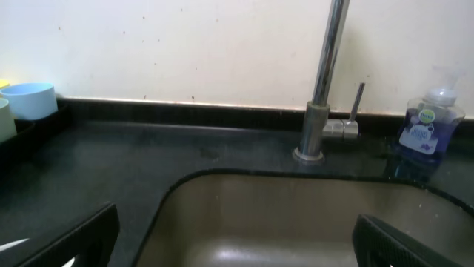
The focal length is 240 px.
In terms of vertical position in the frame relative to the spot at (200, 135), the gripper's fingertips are further down.
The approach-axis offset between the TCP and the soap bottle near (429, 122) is 287mm.
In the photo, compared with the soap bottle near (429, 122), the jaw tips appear lower.
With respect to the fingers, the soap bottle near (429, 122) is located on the right.
